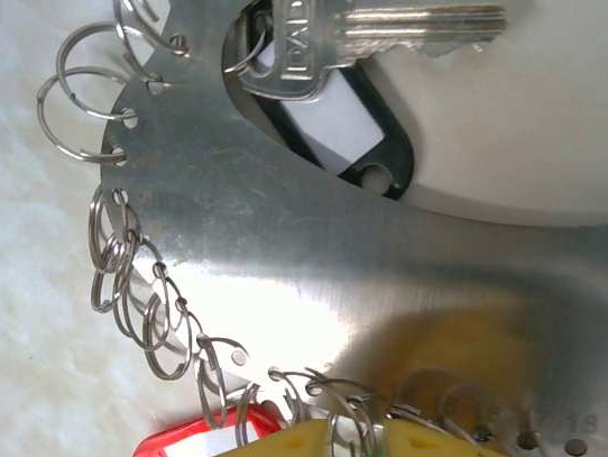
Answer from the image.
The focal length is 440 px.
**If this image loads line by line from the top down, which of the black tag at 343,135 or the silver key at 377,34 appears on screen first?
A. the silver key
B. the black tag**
A. the silver key

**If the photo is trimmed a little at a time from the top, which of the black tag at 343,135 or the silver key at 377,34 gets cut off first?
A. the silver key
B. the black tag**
A. the silver key

